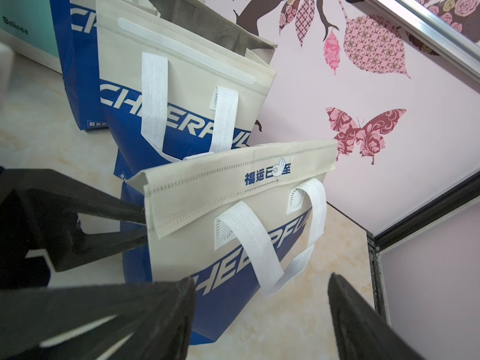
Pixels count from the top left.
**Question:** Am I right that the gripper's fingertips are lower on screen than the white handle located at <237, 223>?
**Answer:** yes

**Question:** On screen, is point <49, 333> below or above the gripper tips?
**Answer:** below

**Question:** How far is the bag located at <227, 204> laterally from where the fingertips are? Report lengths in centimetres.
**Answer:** left 2.7 centimetres

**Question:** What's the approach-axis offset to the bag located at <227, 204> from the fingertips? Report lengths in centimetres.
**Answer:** around 6.4 centimetres

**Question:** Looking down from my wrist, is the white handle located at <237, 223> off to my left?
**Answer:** yes

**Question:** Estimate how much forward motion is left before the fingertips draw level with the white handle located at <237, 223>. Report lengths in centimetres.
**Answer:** around 6.0 centimetres

